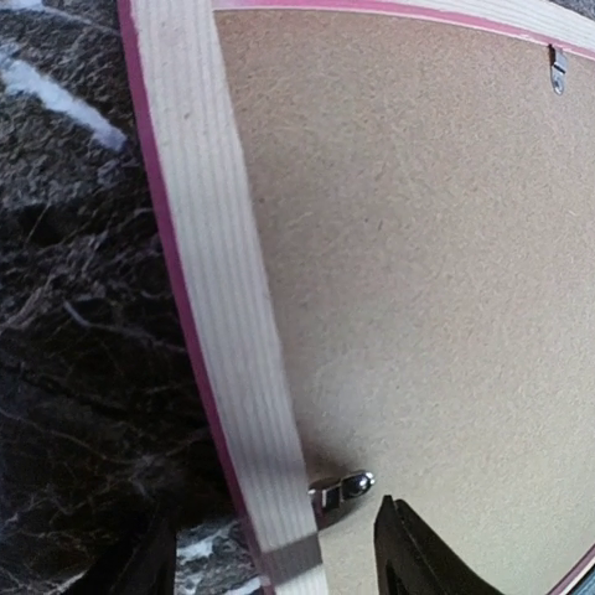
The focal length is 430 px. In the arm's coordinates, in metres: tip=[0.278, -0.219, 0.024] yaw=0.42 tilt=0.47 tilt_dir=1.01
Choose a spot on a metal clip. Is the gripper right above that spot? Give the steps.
Metal clip: at (330, 492)
Spot straight below the gripper: (273, 520)
Gap right in the picture: about 0.017 m
Gap up in the picture: about 0.002 m
Picture right, in the arm's axes = (cos(yaw), sin(yaw)) = (cos(0.42), sin(0.42)) = (0.913, 0.408)
Picture up, in the arm's axes = (-sin(yaw), cos(yaw)) = (-0.408, 0.913)
Move = gap right * picture right + gap up * picture up = 0.017 * (0.913, 0.408) + 0.002 * (-0.408, 0.913) = (0.015, 0.009) m
Goal = tip + move = (0.278, -0.219) + (0.015, 0.009) = (0.293, -0.210) m
Length of the move = sqrt(0.015^2 + 0.009^2) = 0.017 m
Lined up (within 0.02 m)? 0.017 < 0.02, so yes
